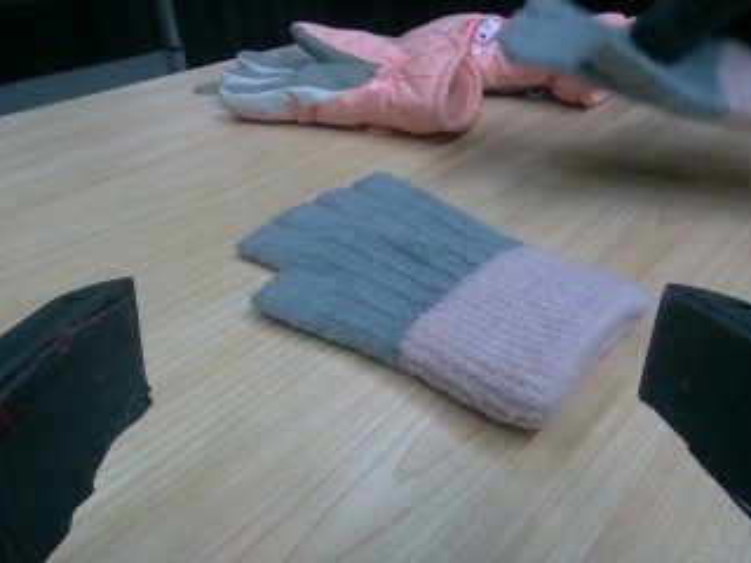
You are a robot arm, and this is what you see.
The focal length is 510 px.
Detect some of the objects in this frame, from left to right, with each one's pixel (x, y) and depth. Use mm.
1. pink and gray glove: [343, 78], 355 mm
2. pink and gray glove: [482, 34], 409 mm

